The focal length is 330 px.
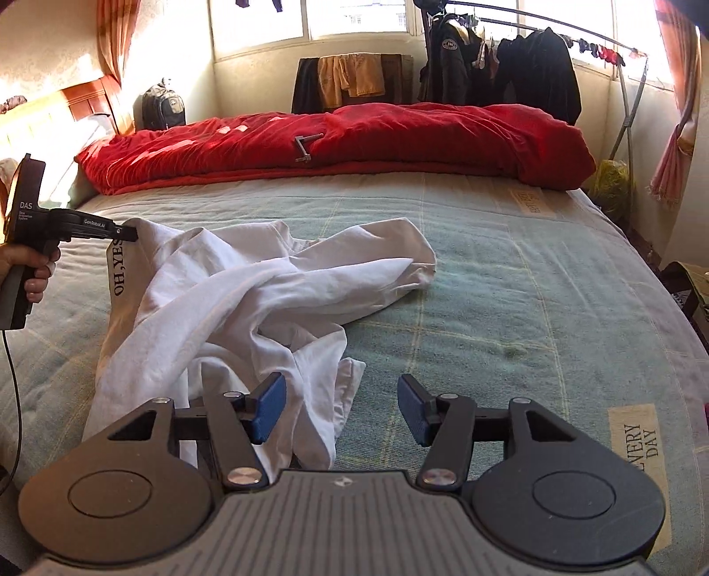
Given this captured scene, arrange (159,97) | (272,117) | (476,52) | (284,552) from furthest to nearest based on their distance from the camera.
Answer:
(159,97), (476,52), (272,117), (284,552)

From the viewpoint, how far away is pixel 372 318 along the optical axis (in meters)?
0.352

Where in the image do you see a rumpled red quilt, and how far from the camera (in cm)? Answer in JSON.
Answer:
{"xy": [355, 142], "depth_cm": 74.3}

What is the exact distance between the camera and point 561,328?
325mm

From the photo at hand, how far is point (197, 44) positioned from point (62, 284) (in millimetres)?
2426

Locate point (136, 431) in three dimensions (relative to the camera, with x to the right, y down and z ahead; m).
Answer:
(-0.057, 0.035, 0.073)

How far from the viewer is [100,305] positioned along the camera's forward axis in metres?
0.416

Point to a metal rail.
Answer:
(543,16)

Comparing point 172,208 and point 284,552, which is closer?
point 284,552

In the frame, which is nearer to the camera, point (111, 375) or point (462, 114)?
point (111, 375)

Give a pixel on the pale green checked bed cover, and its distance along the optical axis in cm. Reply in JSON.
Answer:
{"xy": [510, 275], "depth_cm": 41.1}

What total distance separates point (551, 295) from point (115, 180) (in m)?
1.334

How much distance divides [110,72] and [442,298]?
1969 mm

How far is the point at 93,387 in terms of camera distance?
0.290 metres

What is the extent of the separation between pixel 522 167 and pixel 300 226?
561 millimetres

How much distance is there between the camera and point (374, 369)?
29.9 cm

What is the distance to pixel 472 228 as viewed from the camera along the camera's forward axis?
515mm

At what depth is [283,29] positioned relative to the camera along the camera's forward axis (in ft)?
5.974

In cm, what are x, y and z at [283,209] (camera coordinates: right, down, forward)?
(-11.8, -18.7, 62.2)

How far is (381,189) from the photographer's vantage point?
25.97 inches
